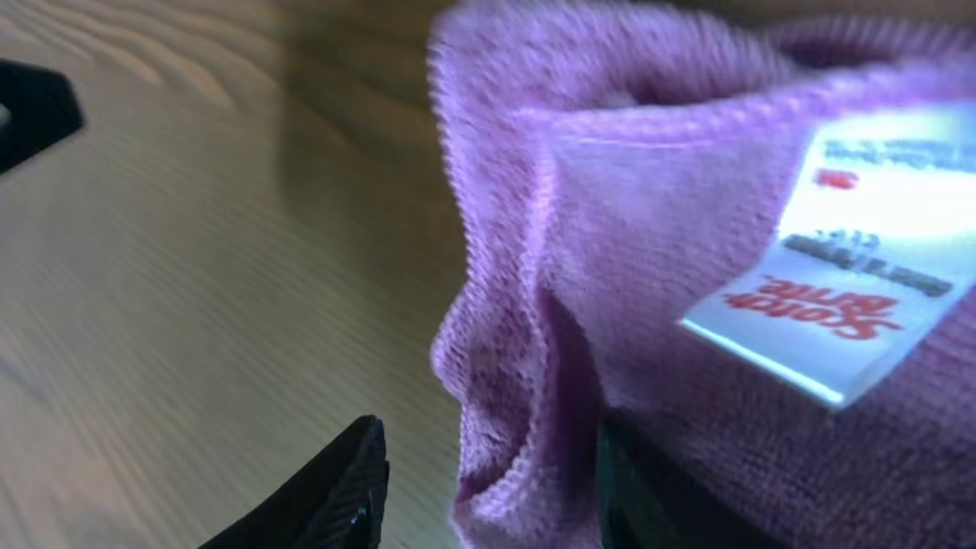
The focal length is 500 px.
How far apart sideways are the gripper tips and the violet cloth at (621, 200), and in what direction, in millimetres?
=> Right 31 mm.
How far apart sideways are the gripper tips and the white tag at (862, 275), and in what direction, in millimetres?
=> Right 72 mm.
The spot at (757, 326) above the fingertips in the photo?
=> Yes.
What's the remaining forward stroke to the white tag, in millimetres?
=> 14 mm.
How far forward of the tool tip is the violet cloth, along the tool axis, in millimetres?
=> 35 mm.
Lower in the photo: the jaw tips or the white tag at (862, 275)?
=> The jaw tips.
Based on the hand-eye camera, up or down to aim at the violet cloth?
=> Up.
